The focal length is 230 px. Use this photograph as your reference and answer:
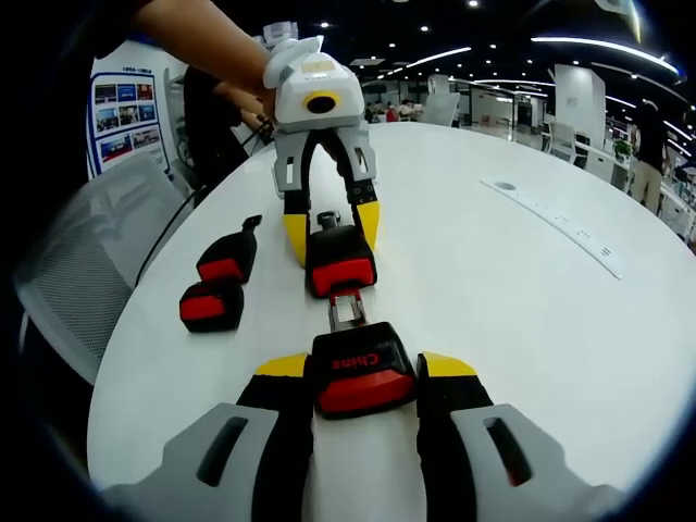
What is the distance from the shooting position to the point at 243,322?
15.7 centimetres

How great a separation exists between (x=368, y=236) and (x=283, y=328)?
4.25 inches

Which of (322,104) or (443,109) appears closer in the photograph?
(322,104)

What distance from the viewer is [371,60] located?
4248 millimetres

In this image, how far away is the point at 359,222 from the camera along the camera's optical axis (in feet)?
0.684

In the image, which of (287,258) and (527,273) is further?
(287,258)

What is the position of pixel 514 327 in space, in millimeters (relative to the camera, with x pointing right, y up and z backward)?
(108, -48, -124)

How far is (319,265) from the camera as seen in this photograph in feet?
0.521

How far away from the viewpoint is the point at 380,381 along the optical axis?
3.48 inches

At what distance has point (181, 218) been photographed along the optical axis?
38.7 cm

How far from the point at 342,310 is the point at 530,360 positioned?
0.426 feet

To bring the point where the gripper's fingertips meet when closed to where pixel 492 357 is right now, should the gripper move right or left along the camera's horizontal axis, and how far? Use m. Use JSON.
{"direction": "right", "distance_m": 0.078}

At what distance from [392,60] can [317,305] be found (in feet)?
22.003

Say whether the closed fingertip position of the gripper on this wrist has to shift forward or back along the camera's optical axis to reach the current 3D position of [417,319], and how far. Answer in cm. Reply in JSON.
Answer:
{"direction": "forward", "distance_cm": 2.0}

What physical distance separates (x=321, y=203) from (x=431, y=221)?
0.521 ft

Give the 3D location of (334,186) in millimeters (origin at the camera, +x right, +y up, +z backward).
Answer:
(-37, 123, -387)

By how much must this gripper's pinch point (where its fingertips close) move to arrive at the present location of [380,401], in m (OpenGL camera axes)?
(0.007, -0.003, 0.038)

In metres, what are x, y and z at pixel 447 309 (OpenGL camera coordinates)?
(0.063, -0.036, -0.148)

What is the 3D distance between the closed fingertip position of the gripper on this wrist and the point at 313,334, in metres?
0.039

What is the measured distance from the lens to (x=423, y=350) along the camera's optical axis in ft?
0.412

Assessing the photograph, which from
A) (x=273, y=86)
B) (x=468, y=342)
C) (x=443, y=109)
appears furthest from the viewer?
(x=443, y=109)

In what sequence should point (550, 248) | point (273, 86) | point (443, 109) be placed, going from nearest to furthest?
point (273, 86), point (550, 248), point (443, 109)

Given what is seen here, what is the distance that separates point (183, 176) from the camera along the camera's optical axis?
152.4 cm

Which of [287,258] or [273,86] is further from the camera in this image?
[287,258]

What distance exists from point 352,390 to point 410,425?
1.51 inches

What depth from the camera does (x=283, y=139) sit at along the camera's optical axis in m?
0.186

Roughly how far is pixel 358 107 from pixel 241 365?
20.9 centimetres
